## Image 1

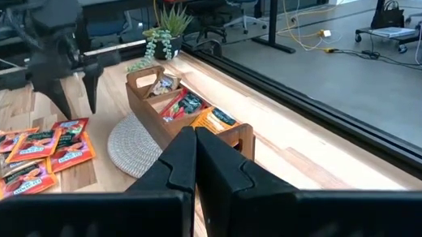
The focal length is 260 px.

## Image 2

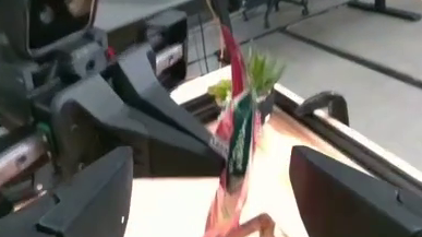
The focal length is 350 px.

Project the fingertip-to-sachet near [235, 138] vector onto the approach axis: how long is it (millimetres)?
5
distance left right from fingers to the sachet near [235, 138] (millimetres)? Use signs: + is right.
+5
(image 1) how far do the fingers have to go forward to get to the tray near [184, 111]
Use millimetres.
246
